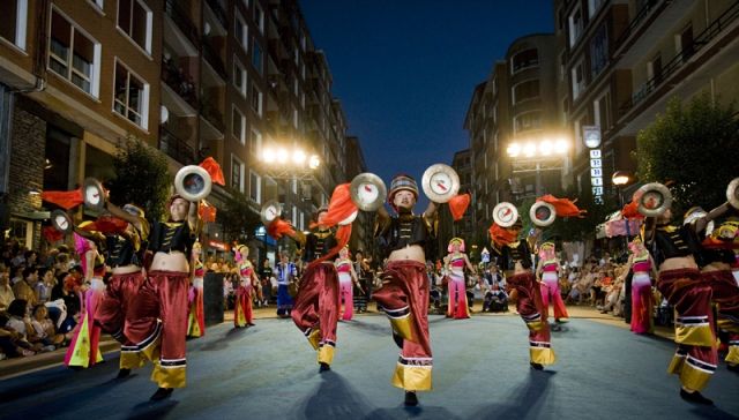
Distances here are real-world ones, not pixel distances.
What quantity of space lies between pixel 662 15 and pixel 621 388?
20113 mm

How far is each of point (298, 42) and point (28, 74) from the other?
122 feet

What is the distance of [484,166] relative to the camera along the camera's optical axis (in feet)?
239

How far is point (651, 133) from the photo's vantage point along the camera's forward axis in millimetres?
16609

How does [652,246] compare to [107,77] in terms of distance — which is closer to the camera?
[652,246]

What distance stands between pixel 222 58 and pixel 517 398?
27558 mm

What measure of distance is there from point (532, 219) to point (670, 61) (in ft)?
60.6

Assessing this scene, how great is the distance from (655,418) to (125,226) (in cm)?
625

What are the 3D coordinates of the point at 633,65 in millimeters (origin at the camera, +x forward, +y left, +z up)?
(26531, -12779, 7019)

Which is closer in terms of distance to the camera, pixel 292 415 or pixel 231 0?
pixel 292 415

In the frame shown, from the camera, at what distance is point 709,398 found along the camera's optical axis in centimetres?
555

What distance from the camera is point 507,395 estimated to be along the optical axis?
5.75 meters

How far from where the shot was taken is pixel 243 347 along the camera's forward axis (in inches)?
379

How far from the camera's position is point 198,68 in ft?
84.3

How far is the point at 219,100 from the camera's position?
96.7 feet

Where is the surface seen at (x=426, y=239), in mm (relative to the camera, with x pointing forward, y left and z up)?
(5988, -625, -322)

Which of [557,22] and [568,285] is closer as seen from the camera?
[568,285]

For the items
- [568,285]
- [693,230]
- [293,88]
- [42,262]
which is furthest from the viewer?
[293,88]

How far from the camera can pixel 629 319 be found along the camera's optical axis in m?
13.4

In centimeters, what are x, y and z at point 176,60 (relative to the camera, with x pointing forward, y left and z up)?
(2527, 892, 690)

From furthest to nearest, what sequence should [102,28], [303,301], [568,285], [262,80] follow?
[262,80] > [568,285] > [102,28] > [303,301]

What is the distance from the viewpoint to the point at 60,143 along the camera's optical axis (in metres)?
15.1

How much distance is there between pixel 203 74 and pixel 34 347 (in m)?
20.9
